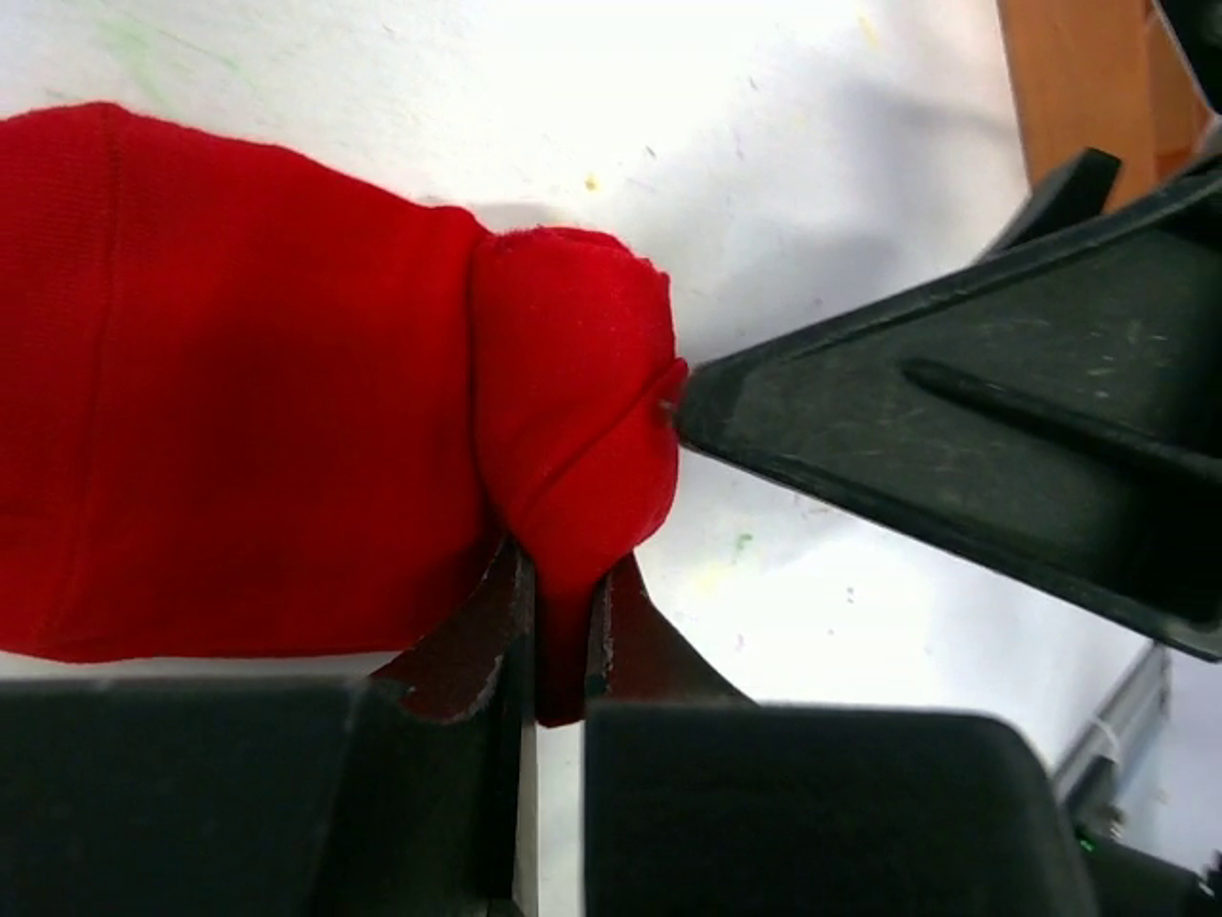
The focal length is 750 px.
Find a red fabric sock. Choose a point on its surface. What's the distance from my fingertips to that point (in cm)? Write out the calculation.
Where the fingertips would meet: at (578, 552), depth ≈ 14.9 cm
Red fabric sock: at (291, 390), depth ≈ 11.8 cm
Ahead = object depth − fingertip depth = 11.8 − 14.9 = -3.1 cm
Right of the fingertips ≈ -4.4 cm
Down from the fingertips ≈ -2.9 cm
Straight-line distance = √(ahead² + right² + down²) = √((-3.1)² + (-4.4)² + (-2.9)²) = 6.1 cm
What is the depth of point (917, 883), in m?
0.029
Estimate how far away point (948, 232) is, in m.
0.298
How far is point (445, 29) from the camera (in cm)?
14.4
